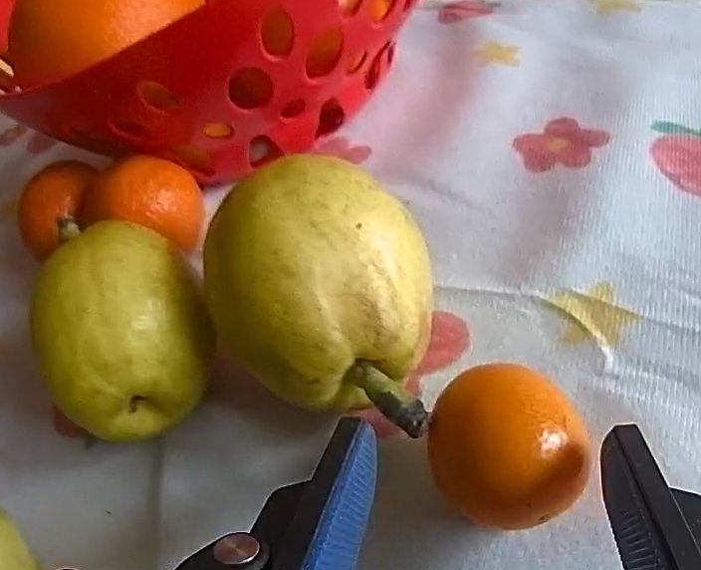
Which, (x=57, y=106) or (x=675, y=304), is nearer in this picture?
(x=675, y=304)

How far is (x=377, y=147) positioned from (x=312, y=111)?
34mm

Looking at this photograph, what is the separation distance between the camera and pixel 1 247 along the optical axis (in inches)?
11.39

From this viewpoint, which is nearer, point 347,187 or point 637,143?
point 347,187

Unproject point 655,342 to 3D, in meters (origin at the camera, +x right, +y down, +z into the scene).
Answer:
(0.083, 0.016, 0.154)

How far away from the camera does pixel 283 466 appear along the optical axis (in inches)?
6.43

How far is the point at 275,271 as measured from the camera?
137 millimetres

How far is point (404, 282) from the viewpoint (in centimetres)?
14.1

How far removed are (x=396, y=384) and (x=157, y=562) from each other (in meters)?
0.09

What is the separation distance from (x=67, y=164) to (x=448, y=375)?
6.83 inches

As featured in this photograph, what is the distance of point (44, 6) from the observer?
0.604 ft

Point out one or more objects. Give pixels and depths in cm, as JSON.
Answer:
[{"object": "big yellow pear", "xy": [319, 281], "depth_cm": 13.5}, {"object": "small orange", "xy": [508, 445], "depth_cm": 11.5}, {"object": "red basket", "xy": [264, 55], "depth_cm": 18.1}]

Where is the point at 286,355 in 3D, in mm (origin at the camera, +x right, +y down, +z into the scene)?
(-15, 16, 137)

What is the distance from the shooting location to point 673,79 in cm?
23.0

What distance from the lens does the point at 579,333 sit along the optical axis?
0.16 metres

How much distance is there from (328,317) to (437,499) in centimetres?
5.4

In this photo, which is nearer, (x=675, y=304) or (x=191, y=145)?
(x=675, y=304)

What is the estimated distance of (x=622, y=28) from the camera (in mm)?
268
